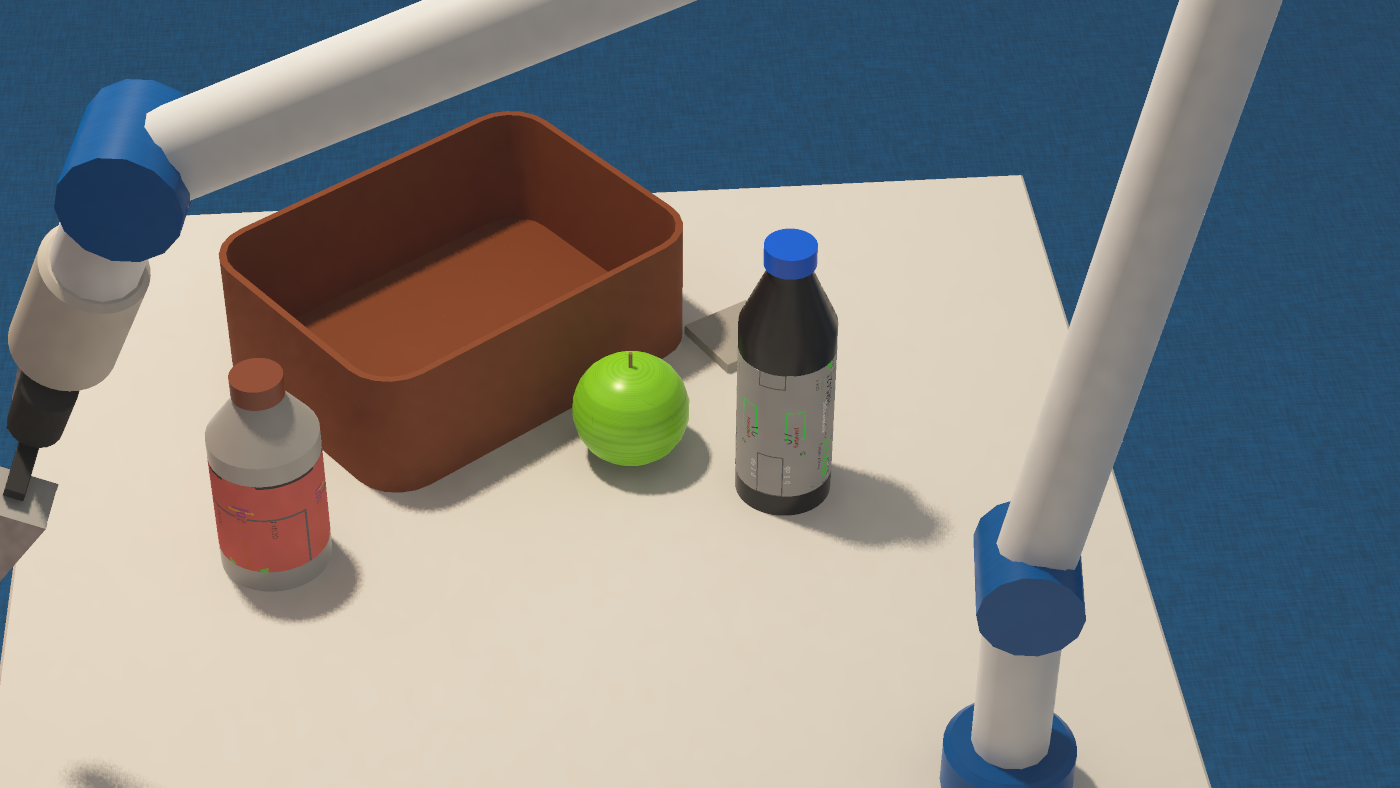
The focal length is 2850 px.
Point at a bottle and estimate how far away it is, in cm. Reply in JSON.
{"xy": [786, 381], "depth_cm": 160.5}
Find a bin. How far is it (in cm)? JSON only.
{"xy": [449, 284], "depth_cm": 183.3}
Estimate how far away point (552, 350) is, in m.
1.704
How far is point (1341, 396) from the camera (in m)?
2.976
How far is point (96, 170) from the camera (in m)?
1.159
